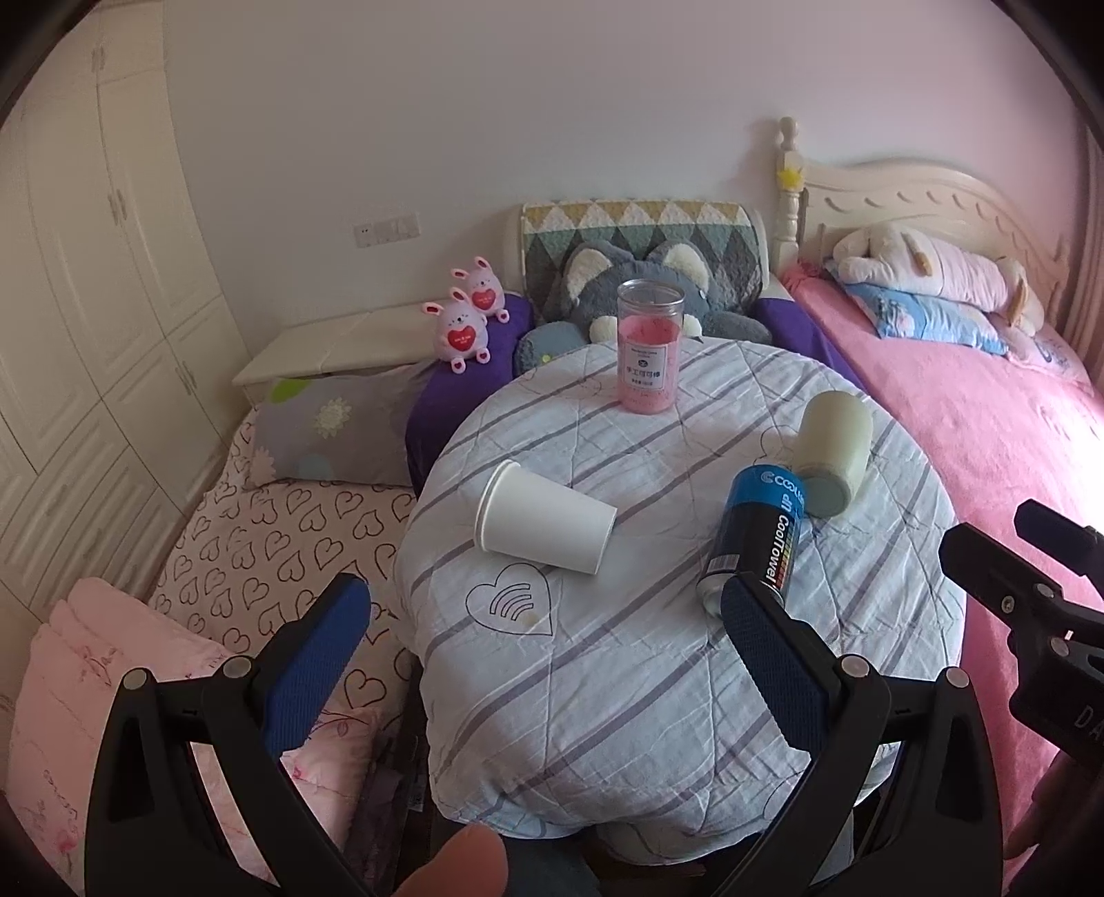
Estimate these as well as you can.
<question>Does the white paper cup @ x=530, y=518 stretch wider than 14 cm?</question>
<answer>No.</answer>
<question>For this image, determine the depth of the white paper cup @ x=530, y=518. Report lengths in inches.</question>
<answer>Around 11.6 in.</answer>
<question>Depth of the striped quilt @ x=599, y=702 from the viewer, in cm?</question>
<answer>Around 23.8 cm.</answer>
